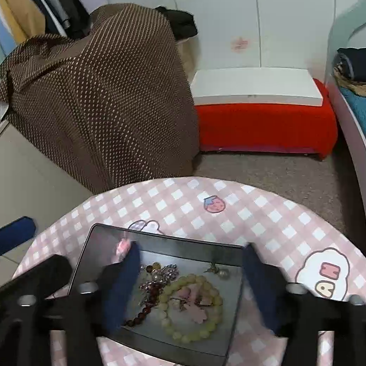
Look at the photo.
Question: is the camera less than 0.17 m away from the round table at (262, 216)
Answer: No

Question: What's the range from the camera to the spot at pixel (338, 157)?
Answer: 0.995 m

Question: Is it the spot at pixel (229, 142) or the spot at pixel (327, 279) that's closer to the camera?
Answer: The spot at pixel (327, 279)

